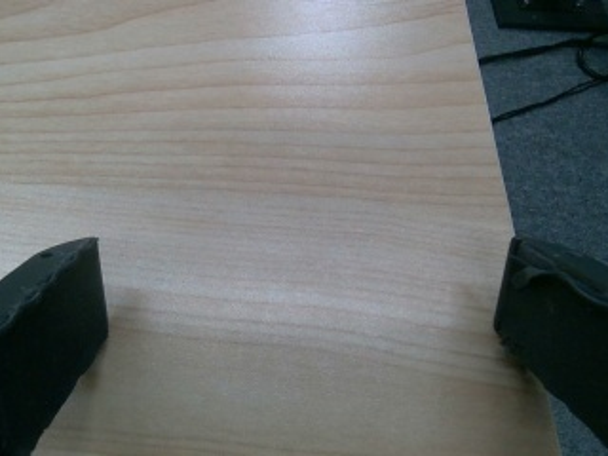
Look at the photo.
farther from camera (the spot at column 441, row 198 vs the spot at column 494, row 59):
spot at column 494, row 59
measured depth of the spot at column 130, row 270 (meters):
0.100
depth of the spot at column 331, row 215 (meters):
0.112
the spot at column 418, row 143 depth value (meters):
0.125
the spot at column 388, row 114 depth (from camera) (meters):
0.129
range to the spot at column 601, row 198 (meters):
0.956
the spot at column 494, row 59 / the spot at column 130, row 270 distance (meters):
1.261
